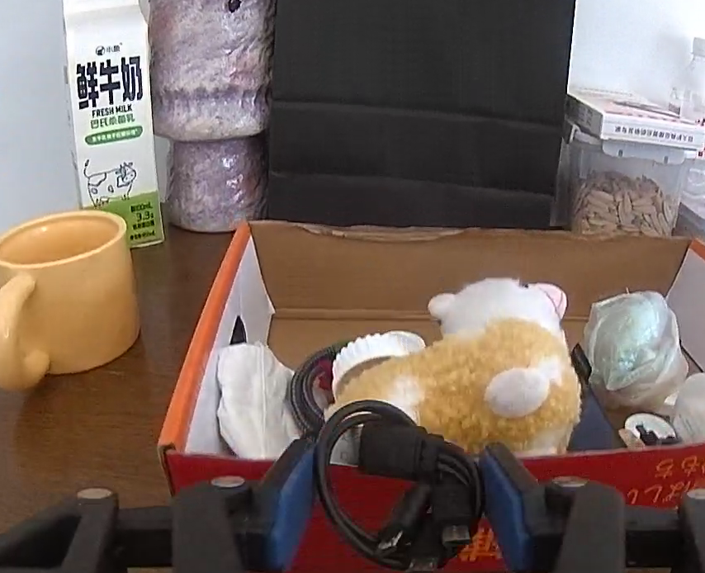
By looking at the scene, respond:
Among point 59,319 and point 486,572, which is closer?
point 486,572

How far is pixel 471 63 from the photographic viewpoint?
1.615ft

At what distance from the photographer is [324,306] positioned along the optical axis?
43.2 cm

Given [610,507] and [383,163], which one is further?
[383,163]

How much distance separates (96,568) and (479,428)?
0.171 m

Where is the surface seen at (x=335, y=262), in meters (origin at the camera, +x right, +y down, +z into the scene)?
(-0.012, -0.016, 0.417)

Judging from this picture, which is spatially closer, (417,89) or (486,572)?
(486,572)

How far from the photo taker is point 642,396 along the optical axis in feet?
1.013

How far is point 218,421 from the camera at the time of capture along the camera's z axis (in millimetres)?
260

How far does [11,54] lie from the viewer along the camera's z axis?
649 mm

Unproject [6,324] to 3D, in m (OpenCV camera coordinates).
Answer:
(-0.192, 0.020, 0.302)

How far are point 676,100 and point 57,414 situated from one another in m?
0.615

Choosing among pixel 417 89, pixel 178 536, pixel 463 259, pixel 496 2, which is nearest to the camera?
pixel 178 536

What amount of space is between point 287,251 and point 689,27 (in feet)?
1.588

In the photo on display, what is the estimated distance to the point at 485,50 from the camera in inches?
19.10

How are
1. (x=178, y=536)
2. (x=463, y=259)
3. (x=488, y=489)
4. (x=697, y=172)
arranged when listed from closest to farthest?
(x=178, y=536), (x=488, y=489), (x=463, y=259), (x=697, y=172)

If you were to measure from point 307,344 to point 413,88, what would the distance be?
248mm

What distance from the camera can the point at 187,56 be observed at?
19.84 inches

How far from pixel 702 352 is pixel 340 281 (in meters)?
0.262

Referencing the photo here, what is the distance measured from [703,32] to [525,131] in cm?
26.2

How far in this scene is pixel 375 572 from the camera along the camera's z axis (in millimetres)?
231

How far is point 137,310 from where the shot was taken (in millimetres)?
413

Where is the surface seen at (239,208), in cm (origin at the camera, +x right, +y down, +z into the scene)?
(-10.9, -7.5, 58.7)
